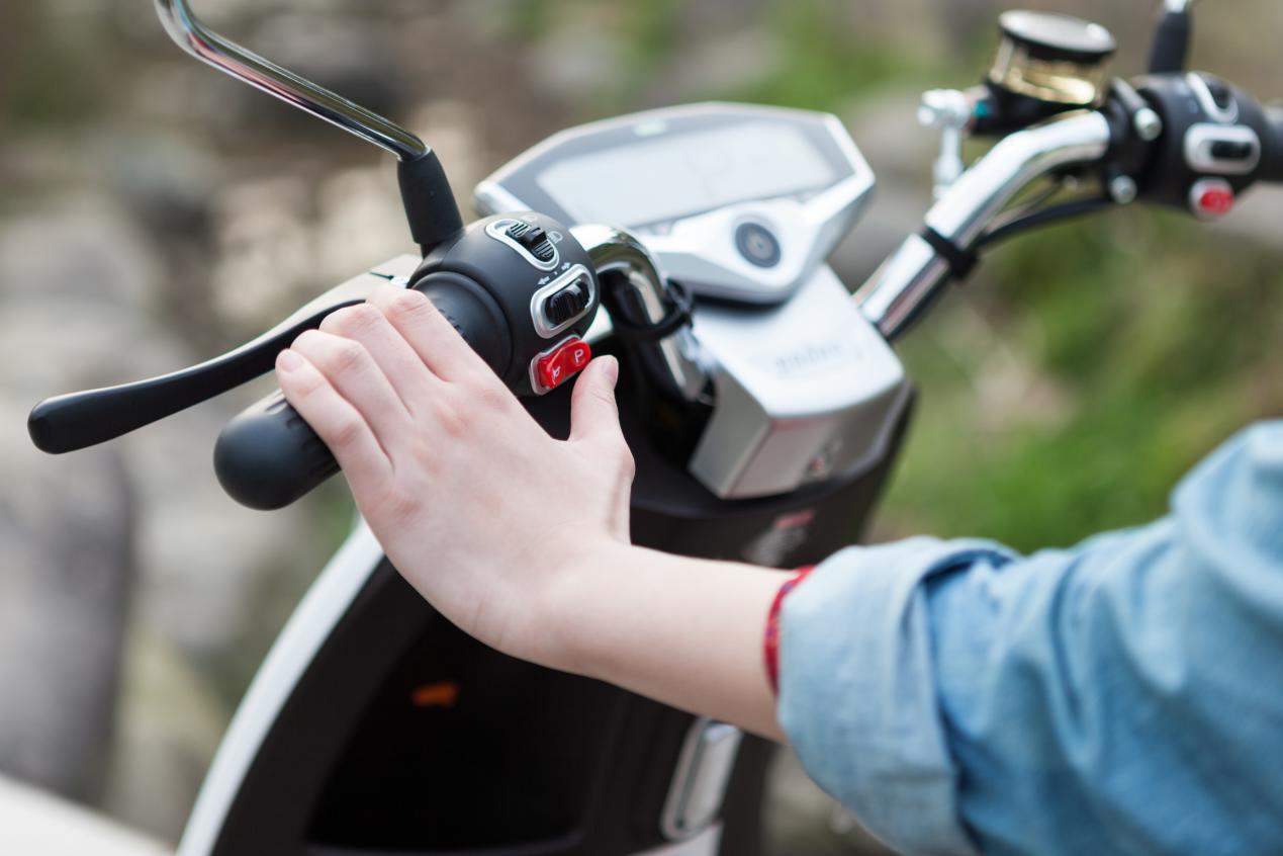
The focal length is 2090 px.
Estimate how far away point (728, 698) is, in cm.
76.6
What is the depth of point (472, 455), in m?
0.788
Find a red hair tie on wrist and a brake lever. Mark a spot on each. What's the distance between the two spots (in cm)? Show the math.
Red hair tie on wrist: pixel (775, 630), depth ≈ 75.4 cm
Brake lever: pixel (192, 380), depth ≈ 78.7 cm
Offset in the image plane ≈ 23.6 cm
Depth offset = 78.7 - 75.4 = 3.3 cm
Total distance = sqrt(offset in the image plane^2 + depth offset^2) = sqrt(23.6^2 + 3.3^2) = 23.8 cm
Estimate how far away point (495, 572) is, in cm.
78.5
